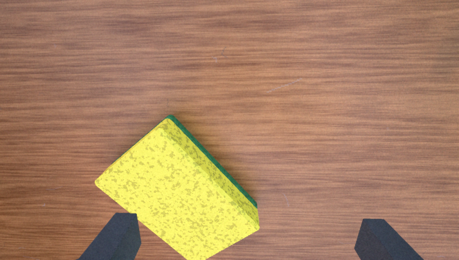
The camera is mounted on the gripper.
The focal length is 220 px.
how far from the sponge are the gripper tips right now
Use centimetres.
~5.1 centimetres
With depth held fixed, what translation aligns the gripper with the spot at (326, 164) in centimetres?
5.7 centimetres to the right, 0.4 centimetres up
How far ahead, along the approach direction, is the spot at (326, 164) from the gripper fingers in centimetres?
~5.6 centimetres
gripper to the spot at (285, 133): go left or go right?
Right
